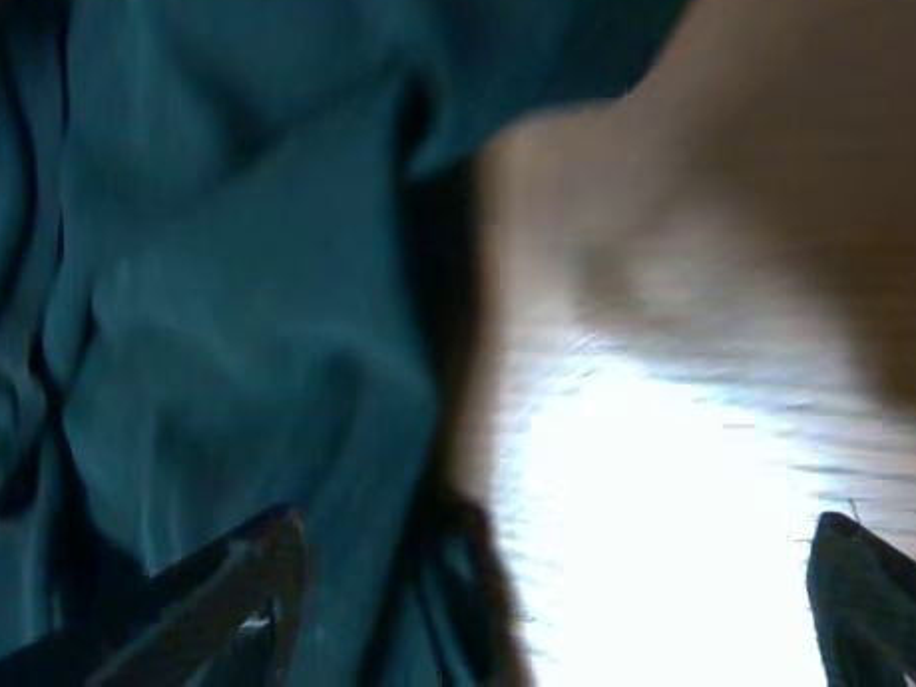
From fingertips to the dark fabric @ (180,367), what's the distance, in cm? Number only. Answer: 12.9
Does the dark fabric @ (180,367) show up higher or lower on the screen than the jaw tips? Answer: higher
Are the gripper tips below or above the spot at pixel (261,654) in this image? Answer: above
